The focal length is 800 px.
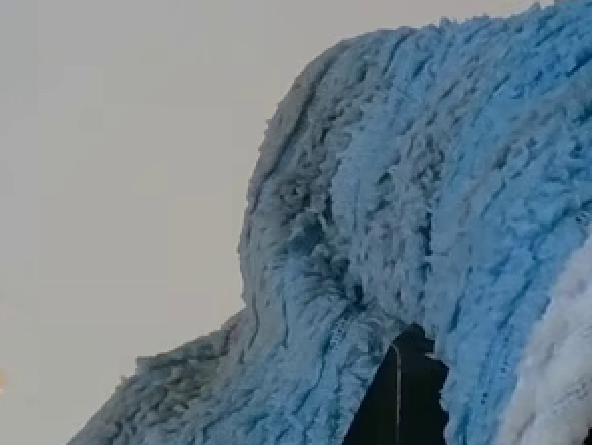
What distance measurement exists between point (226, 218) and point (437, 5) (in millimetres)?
66

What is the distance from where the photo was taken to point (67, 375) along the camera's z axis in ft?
0.649

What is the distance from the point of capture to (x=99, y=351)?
19.4 cm

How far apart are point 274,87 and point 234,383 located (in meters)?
0.085

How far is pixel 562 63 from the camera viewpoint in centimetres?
10.1

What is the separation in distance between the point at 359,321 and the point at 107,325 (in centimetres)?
9.1

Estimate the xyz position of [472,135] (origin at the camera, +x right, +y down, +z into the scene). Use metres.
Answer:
(0.024, -0.012, 0.108)

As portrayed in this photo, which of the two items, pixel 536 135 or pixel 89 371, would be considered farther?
pixel 89 371

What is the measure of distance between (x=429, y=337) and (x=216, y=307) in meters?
0.078

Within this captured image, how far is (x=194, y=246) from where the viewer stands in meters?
0.187

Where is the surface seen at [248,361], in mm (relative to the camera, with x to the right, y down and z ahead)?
(-8, 23, 135)

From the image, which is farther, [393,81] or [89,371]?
[89,371]

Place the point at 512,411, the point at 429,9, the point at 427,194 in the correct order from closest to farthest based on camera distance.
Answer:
the point at 512,411
the point at 427,194
the point at 429,9

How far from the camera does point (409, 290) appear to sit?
0.114m

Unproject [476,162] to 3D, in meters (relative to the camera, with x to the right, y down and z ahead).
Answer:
(0.024, -0.008, 0.104)

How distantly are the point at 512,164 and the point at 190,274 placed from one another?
102 millimetres

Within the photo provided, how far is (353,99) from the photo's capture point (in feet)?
0.445

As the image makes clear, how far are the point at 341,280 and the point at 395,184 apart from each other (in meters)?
0.020

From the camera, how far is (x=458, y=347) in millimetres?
95

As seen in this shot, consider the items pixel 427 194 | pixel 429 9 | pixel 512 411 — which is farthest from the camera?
pixel 429 9

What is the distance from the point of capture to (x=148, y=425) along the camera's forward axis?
5.36 inches

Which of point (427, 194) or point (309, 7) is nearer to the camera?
point (427, 194)

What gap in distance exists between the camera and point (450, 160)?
0.110 meters
